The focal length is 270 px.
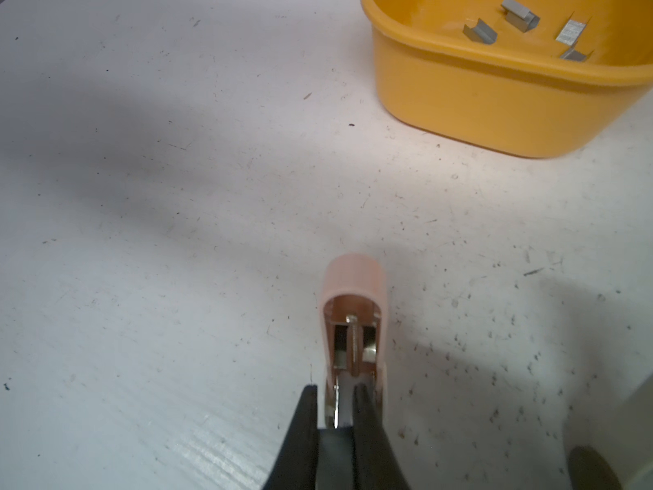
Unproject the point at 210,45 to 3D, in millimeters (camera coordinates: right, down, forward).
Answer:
(-106, -172, 254)

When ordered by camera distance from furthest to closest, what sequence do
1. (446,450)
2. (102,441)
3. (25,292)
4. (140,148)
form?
(140,148)
(25,292)
(102,441)
(446,450)

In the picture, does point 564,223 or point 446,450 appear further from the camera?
point 564,223

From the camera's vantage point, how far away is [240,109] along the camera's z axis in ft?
0.715

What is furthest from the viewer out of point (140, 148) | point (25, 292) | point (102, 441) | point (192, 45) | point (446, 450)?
point (192, 45)

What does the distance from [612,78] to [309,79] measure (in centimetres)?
18.4

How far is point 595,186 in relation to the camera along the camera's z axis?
15.6cm

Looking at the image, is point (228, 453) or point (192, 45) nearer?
point (228, 453)

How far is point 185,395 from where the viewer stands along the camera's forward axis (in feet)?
0.476

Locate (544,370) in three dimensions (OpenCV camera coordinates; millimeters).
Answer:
(103, 55, 126)

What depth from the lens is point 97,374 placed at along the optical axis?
15.6 centimetres

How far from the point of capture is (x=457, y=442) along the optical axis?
12.1cm

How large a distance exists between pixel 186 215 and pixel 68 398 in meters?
0.111

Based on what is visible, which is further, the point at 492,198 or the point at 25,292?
the point at 25,292

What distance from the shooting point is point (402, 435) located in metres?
0.125

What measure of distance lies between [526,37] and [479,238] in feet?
0.551

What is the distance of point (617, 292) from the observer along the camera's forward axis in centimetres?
13.4

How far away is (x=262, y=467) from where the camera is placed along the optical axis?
0.129m

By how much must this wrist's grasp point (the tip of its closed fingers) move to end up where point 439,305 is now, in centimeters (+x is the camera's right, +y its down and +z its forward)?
(5.8, -1.9, 4.9)

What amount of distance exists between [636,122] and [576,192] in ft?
0.225

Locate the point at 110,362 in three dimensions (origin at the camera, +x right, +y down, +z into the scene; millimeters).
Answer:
(-119, 61, 157)

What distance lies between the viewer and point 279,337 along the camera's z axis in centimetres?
14.9

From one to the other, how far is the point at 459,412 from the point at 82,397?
193 millimetres

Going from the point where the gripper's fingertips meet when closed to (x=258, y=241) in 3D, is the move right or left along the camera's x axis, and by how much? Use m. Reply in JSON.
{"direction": "left", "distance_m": 0.044}

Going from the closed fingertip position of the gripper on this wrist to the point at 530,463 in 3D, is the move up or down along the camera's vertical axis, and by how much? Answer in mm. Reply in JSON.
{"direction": "down", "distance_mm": 38}

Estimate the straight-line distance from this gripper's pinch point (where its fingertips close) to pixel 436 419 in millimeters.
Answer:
63
